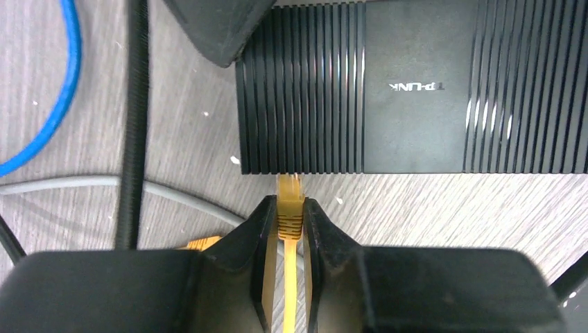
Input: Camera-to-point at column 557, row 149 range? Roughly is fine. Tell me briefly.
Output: The point at column 557, row 149 sits about 120mm away.
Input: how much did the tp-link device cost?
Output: can't tell from the photo
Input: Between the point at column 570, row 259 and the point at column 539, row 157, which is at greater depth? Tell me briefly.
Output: The more distant is the point at column 570, row 259.
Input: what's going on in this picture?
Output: a black gripper is holding a yellow-orange cable by its end next to a black ribbed tp-link device, with blue, grey and black cables lying on a light speckled surface.
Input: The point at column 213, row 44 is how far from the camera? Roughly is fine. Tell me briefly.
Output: About 104mm.
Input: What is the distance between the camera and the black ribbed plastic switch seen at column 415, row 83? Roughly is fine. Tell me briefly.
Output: Somewhere near 117mm.
